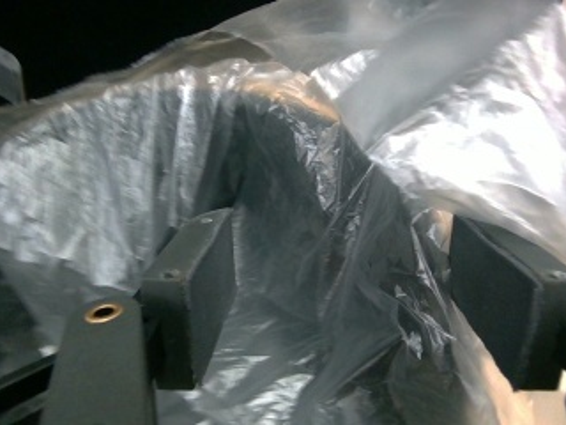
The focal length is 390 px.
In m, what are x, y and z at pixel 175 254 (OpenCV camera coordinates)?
(-0.022, 0.009, 0.082)

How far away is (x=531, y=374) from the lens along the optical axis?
0.234ft

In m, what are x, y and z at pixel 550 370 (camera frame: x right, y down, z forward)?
(0.053, 0.031, 0.071)

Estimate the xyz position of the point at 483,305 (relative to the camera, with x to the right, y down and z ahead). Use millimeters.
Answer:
(45, 21, 83)

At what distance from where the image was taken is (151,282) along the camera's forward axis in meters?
0.072

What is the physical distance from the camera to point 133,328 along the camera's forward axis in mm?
64

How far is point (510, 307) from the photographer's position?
0.245ft

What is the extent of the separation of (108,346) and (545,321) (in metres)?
0.077

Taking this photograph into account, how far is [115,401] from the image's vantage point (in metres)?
0.052

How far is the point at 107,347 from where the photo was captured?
0.060 meters

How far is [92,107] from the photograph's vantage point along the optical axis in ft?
0.673

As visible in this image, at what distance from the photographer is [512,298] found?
7.4cm

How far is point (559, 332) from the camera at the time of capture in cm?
6.9
